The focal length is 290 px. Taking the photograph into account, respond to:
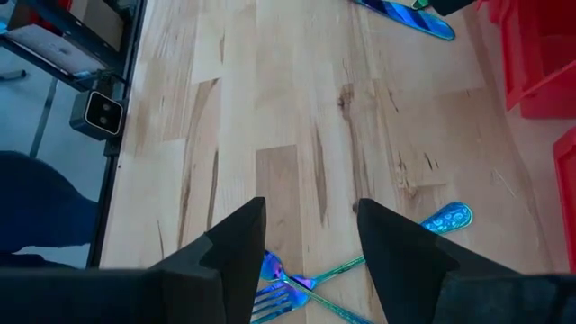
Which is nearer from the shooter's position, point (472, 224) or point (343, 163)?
point (472, 224)

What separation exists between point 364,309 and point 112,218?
284mm

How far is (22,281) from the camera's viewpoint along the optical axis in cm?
3.4

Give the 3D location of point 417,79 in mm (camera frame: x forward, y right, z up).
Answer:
(274, 123, 76)

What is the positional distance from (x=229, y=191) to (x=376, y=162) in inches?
5.71

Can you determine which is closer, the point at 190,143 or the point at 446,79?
the point at 446,79

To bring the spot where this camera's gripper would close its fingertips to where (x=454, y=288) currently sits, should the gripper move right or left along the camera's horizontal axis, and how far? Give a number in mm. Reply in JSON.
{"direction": "right", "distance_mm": 22}

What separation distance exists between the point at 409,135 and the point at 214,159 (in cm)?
19.6

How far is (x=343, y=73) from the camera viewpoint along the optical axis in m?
0.301

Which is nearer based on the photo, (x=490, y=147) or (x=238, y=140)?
(x=490, y=147)

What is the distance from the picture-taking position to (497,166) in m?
0.230

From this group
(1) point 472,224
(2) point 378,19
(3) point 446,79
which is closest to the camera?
(1) point 472,224

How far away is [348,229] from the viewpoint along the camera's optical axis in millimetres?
249

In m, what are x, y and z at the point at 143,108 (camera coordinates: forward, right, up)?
(0.373, -0.183, 0.066)

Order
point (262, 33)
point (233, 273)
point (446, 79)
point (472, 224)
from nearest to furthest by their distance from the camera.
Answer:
point (233, 273), point (472, 224), point (446, 79), point (262, 33)

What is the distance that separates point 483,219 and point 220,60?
31.7 centimetres

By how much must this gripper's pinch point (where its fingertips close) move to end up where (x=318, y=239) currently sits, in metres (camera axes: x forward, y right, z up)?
(0.145, 0.017, -0.051)

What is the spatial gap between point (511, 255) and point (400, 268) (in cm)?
19.2

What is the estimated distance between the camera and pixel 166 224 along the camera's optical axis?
0.306m

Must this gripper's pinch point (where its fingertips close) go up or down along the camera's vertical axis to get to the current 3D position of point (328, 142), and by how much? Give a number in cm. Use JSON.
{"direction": "up", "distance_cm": 3.5}

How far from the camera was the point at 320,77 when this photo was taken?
0.307 m

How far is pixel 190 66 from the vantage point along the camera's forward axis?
37.2cm

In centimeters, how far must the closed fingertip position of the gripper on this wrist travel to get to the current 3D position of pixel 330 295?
15.9

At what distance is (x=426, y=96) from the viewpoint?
0.874ft

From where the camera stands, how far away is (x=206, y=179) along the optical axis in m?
0.309

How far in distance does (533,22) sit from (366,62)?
130 mm

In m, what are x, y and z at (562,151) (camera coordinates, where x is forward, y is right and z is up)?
(0.200, 0.190, 0.006)
